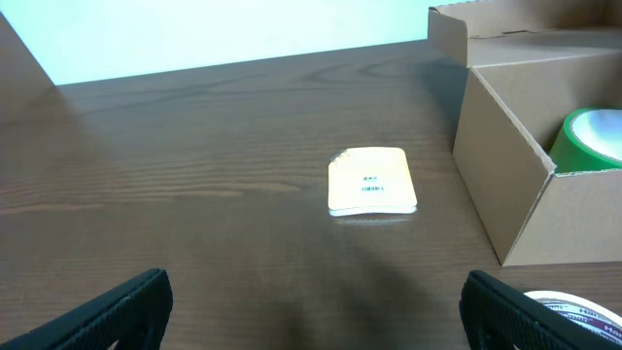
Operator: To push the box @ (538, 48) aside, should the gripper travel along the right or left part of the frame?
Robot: right
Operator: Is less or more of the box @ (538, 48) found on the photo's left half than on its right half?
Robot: less
